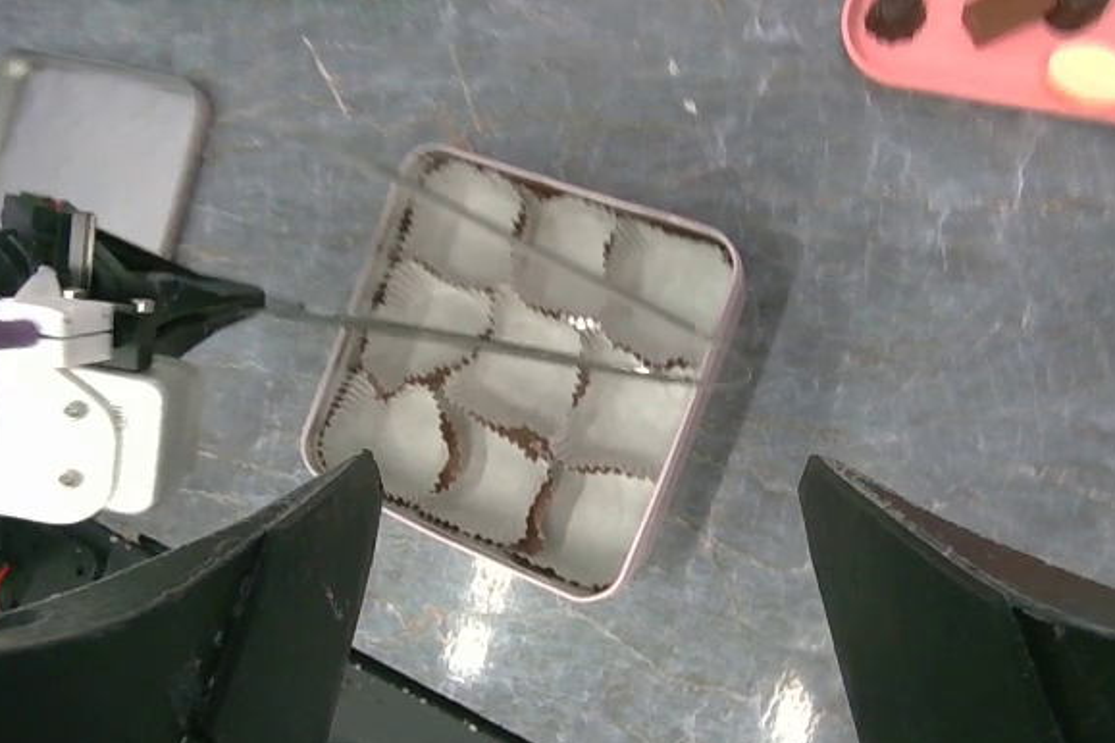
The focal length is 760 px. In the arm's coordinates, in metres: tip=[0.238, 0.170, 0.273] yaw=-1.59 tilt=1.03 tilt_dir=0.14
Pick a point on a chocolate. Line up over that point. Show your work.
Chocolate: at (1015, 2)
Where the gripper would land: (722, 476)
Offset right in the image ~ 0.150 m
Offset up in the image ~ 0.221 m
Image right, in the arm's axes = (cos(yaw), sin(yaw)) = (cos(-1.59), sin(-1.59)) = (-0.019, -1.000)
Image up, in the arm's axes = (-sin(yaw), cos(yaw)) = (1.000, -0.019)
Move = offset right * image right + offset up * image up = 0.150 * (-0.019, -1.000) + 0.221 * (1.000, -0.019) = (0.218, -0.154) m
New position = tip + move = (0.238, 0.170) + (0.218, -0.154) = (0.456, 0.016) m
Distance to move = sqrt(0.218**2 + (-0.154)**2) = 0.267 m
Lined up before the move (within 0.02 m)? 0.267 >= 0.02, so no
